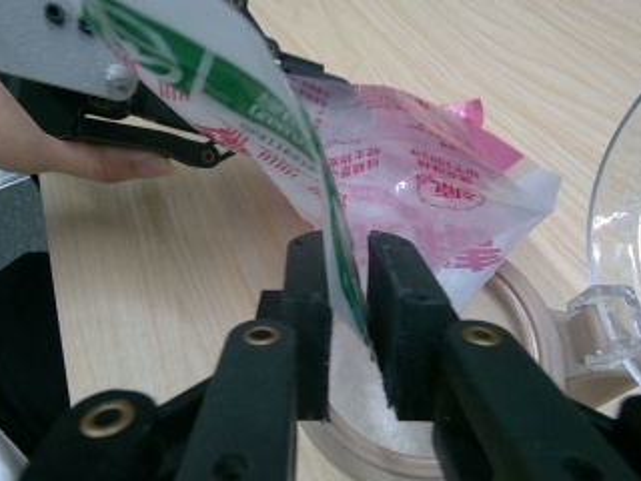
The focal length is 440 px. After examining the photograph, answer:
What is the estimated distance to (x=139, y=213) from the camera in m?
0.279

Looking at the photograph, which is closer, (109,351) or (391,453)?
(391,453)

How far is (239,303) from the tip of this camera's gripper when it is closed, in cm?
13.9

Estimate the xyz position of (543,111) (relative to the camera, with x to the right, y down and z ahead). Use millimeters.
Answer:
(150, -87, 294)

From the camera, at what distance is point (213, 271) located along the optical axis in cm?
25.1

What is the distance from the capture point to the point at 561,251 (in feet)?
0.780

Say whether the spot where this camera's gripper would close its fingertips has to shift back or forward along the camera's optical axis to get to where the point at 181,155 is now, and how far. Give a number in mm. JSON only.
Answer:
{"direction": "forward", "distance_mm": 69}

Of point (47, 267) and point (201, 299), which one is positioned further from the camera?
point (47, 267)

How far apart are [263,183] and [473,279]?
185mm

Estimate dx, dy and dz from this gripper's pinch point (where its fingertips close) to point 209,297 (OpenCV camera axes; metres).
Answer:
(-0.068, 0.026, 0.130)

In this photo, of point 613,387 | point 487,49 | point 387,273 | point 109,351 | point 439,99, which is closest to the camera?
point 387,273

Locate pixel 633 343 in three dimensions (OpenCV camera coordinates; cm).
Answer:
(7.7, 2.5, 10.9)

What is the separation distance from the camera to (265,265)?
0.250 metres

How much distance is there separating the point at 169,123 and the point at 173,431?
0.139m

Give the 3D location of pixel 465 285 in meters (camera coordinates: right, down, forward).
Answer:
(0.041, 0.013, 0.125)

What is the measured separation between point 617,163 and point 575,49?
27.6cm

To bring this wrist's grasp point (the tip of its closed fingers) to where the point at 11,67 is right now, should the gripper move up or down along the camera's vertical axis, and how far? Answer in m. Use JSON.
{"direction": "up", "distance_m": 0.051}

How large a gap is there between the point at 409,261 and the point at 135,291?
204mm

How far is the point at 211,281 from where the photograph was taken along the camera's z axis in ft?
0.812

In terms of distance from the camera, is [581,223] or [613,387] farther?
[581,223]

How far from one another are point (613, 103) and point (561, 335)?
24.2 cm

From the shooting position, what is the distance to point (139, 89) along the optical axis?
6.26 inches

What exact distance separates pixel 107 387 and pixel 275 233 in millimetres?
122

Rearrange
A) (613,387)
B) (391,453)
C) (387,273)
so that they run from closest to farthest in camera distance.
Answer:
(387,273) → (391,453) → (613,387)

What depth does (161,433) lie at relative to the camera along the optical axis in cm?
6.1

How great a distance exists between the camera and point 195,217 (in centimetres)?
27.3

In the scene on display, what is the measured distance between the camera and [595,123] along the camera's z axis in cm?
28.4
